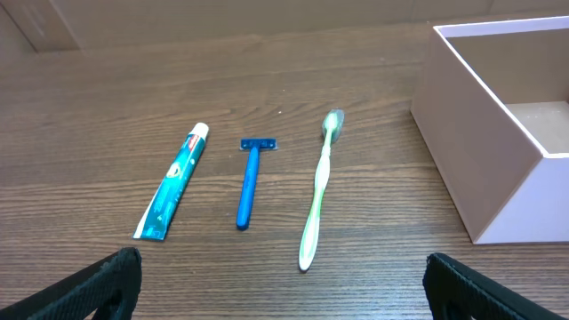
> Left or right: which way must the jaws travel to line up with the green toothbrush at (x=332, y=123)?
Confirmed: right.
> please estimate depth for the green toothbrush
In centimeters, please.
Its depth is about 32.6 centimetres.
